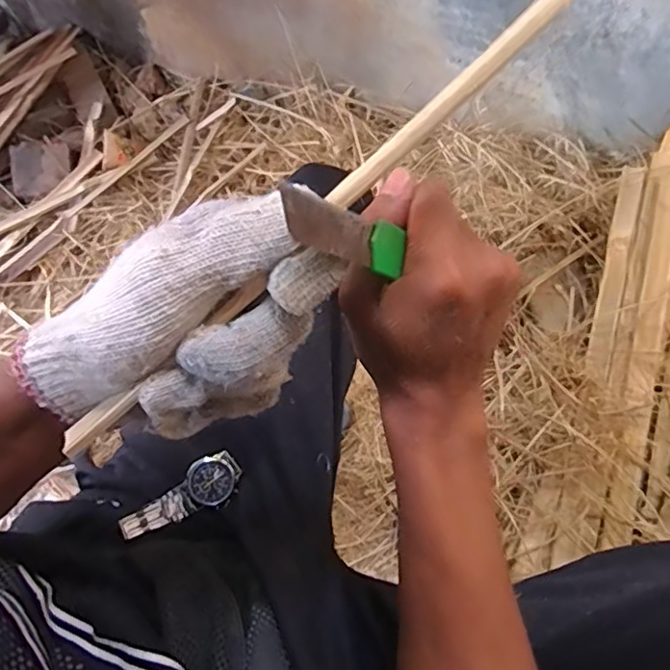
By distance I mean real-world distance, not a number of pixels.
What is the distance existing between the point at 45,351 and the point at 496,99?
3.017 ft

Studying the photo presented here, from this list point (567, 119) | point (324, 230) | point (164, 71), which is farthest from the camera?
point (164, 71)

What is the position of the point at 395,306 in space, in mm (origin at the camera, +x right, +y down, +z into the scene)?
(25, -12, 239)

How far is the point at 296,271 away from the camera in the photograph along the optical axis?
0.206 meters

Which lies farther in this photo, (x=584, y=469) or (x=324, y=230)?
(x=584, y=469)

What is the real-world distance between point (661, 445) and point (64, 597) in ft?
2.286

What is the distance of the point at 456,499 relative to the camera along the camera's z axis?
0.267 metres

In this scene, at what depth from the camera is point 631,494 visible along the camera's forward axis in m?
0.724

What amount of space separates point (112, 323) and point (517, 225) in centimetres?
80.0

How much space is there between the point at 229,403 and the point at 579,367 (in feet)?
2.103

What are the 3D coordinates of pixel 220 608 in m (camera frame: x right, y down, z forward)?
(-0.074, 0.179, 0.372)

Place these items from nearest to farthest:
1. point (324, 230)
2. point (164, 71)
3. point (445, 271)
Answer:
point (324, 230), point (445, 271), point (164, 71)

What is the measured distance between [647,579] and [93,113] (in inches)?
44.79

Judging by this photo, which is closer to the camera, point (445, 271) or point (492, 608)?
point (445, 271)

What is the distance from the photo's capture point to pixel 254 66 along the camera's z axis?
103.1cm

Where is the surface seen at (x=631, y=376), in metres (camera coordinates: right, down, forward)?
(0.394, 0.055, 0.756)

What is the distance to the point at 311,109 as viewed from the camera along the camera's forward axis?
3.432 feet

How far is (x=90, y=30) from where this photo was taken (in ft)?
3.690

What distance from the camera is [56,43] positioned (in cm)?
108.9

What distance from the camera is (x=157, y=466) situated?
47.0 centimetres

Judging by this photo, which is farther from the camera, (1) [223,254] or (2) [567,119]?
(2) [567,119]

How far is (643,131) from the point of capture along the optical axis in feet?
2.957

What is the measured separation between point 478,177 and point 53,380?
2.698 feet
